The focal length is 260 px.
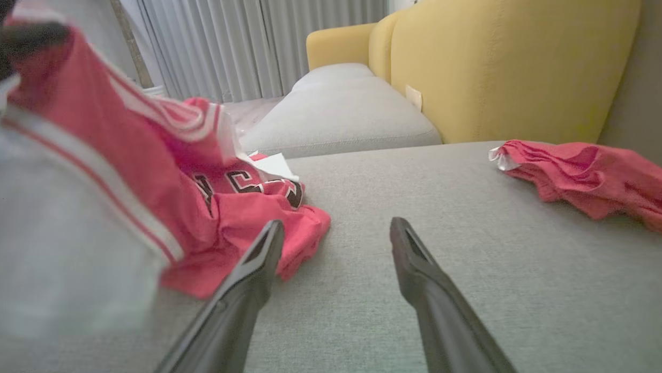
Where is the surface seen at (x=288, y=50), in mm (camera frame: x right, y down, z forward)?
(-547, -1755, 3525)

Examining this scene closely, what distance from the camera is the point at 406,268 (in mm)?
81

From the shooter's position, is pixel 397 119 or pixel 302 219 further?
pixel 397 119

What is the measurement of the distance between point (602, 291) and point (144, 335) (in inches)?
13.20

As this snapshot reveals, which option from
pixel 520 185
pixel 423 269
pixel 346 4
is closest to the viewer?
pixel 423 269

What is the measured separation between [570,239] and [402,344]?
0.180m

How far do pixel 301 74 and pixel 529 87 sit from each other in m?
3.485

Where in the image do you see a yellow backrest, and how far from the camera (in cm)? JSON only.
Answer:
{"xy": [515, 61], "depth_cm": 49.7}

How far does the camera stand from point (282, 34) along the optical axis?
3440 mm

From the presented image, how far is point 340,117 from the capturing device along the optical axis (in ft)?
2.443

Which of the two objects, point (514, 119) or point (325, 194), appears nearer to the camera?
point (325, 194)

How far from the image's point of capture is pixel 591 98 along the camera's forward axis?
20.26 inches

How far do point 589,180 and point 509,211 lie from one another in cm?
6.8

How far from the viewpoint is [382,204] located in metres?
0.289

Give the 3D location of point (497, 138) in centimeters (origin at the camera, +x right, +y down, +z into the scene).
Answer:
(35.7, -10.4, 56.7)

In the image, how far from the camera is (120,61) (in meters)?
2.956

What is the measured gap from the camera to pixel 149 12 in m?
3.358

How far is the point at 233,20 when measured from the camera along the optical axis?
3.376 m

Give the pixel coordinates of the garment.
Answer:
(150,196)
